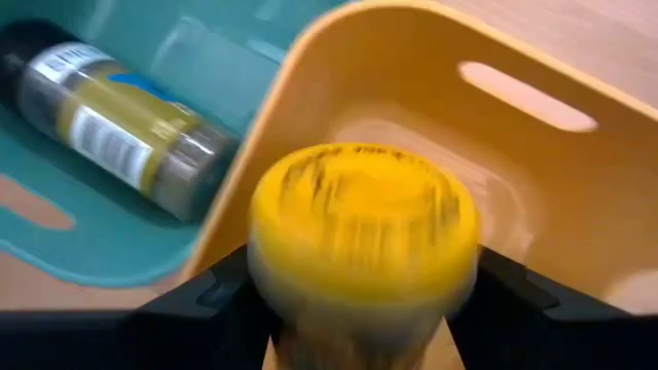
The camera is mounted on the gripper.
Determine the physical width of the yellow label near [122, 130]. -> 4.5 cm
In this picture, how far from the camera is the yellow-lidded jar near [362, 238]? -> 6.9 cm
Range to the yellow label near [122, 130]? -> 13.7 cm
Measure the yellow label near [122, 130] to the yellow-lidded jar near [362, 238], straight line. -> 11.9 cm
